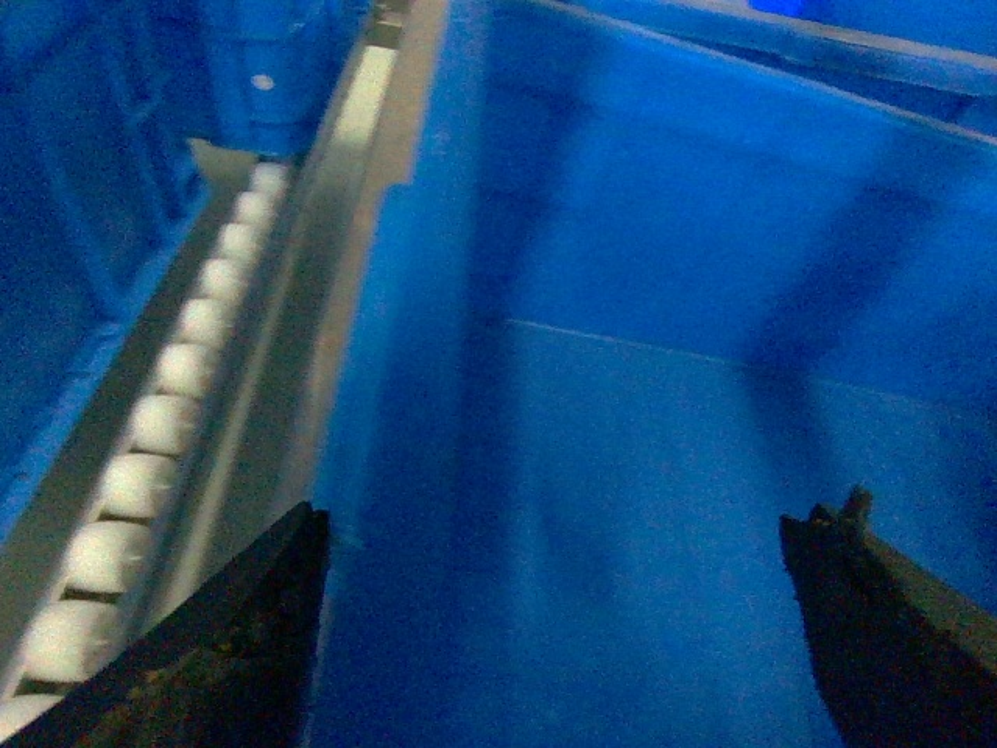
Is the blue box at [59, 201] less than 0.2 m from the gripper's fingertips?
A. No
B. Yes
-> A
